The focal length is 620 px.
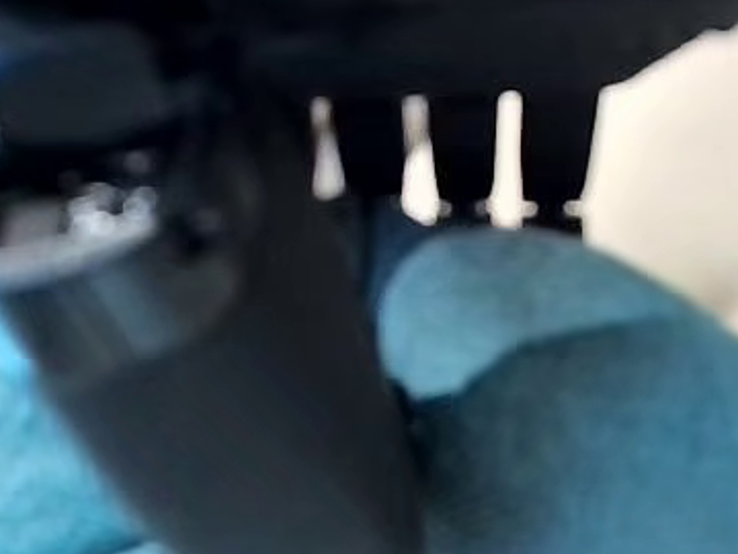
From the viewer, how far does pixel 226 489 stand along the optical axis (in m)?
0.078

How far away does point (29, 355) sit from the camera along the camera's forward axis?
63mm

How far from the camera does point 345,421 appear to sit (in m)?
0.080

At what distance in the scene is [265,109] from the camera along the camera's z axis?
6.3 cm

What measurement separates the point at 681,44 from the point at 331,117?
54 mm

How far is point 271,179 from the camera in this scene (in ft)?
0.208

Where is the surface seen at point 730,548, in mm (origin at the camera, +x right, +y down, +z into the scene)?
(50, 37, 84)

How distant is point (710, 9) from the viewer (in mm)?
56

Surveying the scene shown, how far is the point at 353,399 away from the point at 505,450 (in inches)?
1.16

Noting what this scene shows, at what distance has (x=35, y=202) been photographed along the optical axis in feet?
0.198

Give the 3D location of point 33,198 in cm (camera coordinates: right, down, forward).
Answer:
(-3.0, -0.7, 6.1)

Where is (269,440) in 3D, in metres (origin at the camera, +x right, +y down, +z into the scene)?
(-0.011, 0.018, 0.074)

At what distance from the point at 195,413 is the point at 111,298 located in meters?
0.017

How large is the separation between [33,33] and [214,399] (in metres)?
0.038

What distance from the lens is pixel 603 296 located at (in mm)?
94

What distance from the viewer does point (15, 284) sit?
5.8 centimetres

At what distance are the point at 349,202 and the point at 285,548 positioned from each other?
2.18 inches
